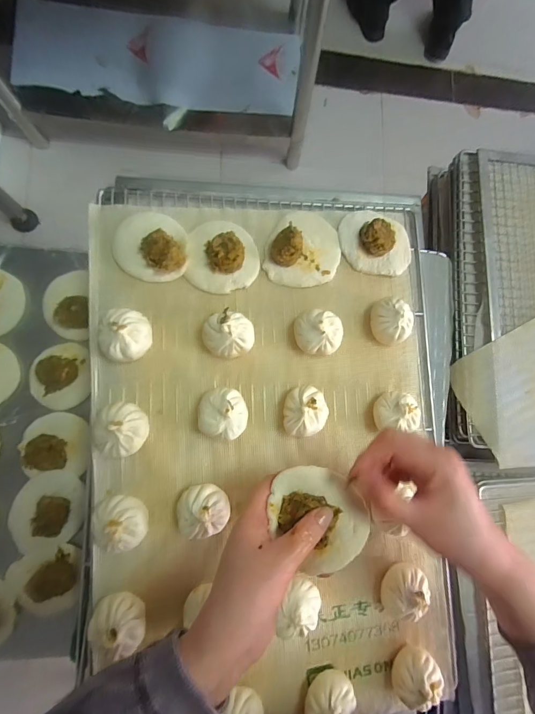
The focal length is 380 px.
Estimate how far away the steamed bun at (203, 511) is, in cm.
40.0
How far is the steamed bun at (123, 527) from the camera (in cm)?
38.8
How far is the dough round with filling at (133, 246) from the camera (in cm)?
42.8
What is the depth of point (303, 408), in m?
0.408
